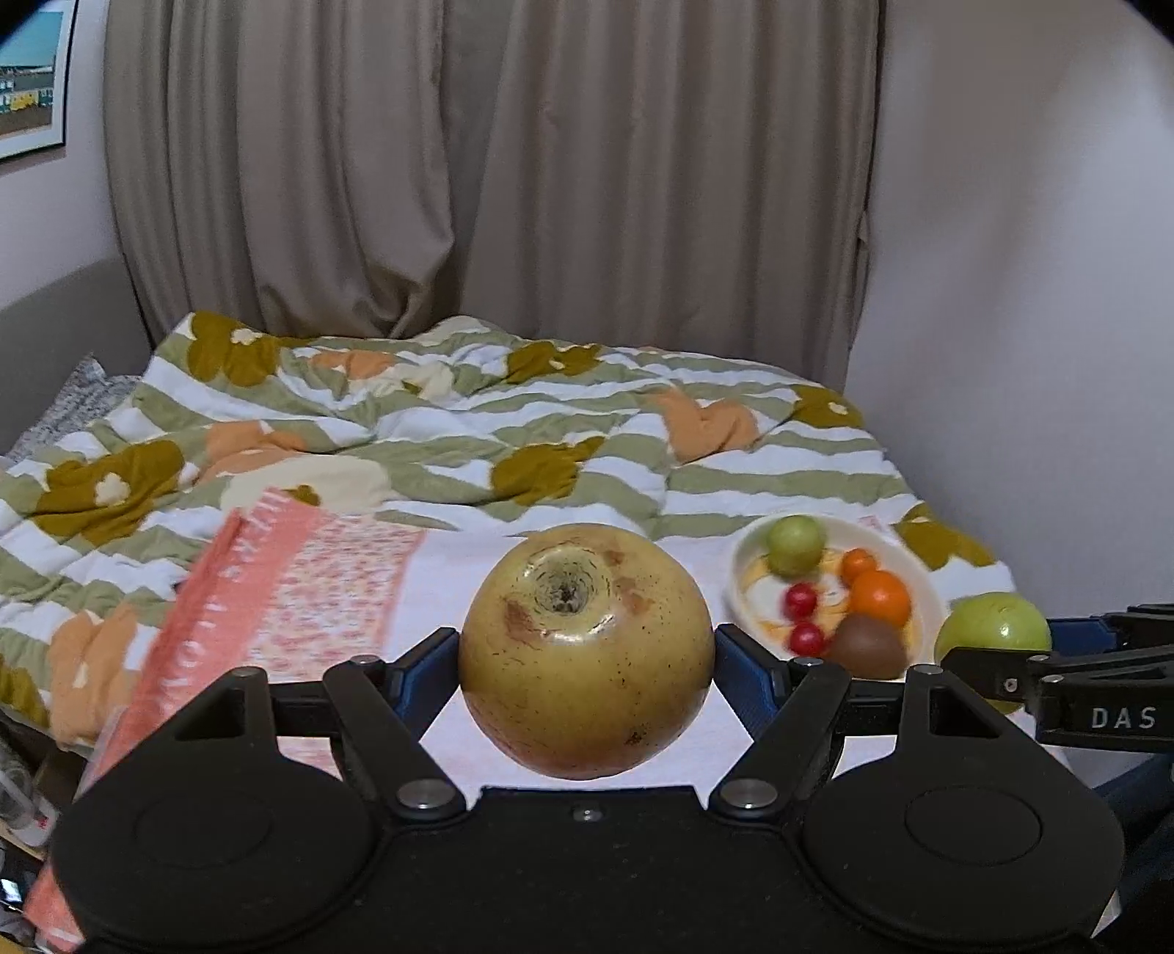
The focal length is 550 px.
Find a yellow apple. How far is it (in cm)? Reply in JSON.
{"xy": [588, 634], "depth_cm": 11.7}
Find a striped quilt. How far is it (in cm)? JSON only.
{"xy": [462, 425], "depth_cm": 93.9}
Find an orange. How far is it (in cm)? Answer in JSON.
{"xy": [878, 594], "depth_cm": 37.8}
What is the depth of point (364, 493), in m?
0.787
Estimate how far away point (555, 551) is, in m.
0.132
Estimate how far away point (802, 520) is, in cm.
43.6
